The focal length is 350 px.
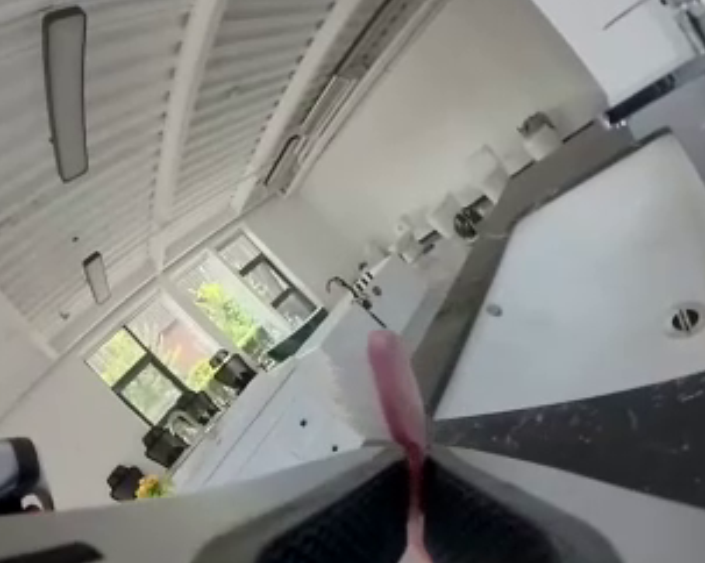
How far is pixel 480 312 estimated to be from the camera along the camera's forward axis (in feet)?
1.43

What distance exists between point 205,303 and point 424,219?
12.823 ft

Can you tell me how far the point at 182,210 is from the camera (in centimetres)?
467.5

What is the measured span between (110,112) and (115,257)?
2.33 metres

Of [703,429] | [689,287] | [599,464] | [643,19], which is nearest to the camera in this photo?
[703,429]

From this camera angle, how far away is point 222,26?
239.4cm

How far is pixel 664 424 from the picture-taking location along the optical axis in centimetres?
13.5

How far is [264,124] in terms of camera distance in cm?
444.8

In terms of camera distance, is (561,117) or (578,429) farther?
(561,117)

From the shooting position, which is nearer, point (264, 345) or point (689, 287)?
point (689, 287)

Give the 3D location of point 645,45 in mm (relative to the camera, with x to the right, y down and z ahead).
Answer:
(784, -673, 652)

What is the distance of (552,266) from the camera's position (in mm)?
456

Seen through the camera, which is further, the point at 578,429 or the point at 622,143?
the point at 622,143

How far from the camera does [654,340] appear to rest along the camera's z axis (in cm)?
32.7

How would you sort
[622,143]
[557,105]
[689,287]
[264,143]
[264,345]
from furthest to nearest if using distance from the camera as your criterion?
1. [264,345]
2. [264,143]
3. [557,105]
4. [622,143]
5. [689,287]

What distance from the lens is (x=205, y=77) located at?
9.172 ft

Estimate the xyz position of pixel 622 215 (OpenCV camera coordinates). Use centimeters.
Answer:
(40.4, -10.3, 42.9)

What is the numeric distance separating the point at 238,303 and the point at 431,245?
11.076 ft

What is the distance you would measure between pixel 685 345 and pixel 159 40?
299.9 centimetres

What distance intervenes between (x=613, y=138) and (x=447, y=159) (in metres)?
4.86

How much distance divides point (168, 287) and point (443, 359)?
5.70 metres

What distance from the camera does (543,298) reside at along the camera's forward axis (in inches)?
16.88

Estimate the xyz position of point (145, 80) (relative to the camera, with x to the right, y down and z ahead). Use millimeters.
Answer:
(-1565, -1451, 2263)
